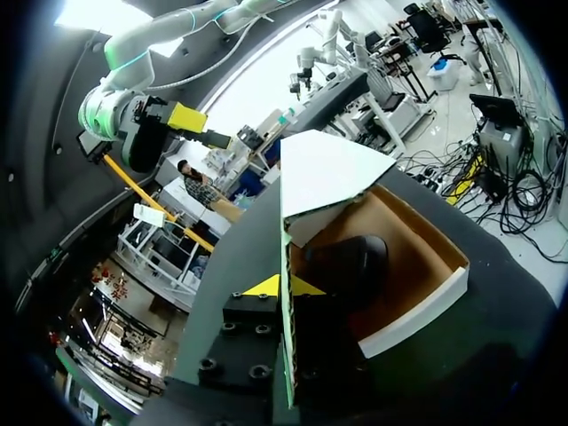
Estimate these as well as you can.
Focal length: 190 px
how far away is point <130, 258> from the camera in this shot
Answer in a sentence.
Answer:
Its depth is about 2.42 metres.
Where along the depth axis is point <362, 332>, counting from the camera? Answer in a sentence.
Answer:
It's roughly 0.12 metres from the lens.
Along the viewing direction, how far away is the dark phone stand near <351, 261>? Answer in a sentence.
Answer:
I'd say 0.16 metres.
